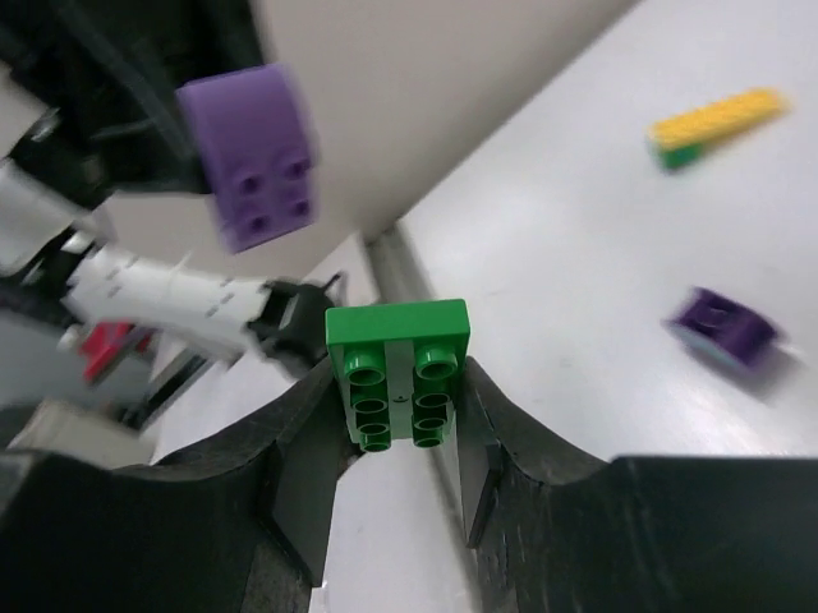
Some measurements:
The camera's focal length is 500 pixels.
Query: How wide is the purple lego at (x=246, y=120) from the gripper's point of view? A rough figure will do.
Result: 3 cm
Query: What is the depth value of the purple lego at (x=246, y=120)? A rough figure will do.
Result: 15 cm
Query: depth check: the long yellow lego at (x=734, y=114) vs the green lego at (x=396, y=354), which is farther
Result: the long yellow lego
